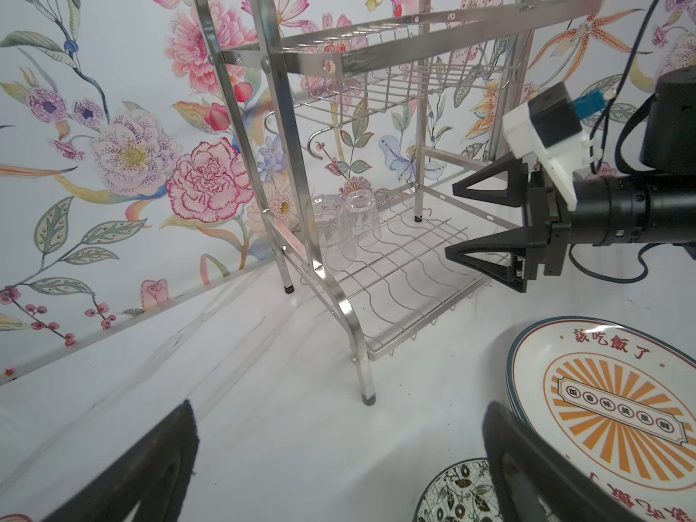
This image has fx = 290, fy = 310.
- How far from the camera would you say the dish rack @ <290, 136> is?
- 0.230 metres.
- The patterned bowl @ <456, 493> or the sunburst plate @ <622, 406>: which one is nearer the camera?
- The patterned bowl.
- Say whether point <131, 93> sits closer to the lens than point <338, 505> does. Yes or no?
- No.
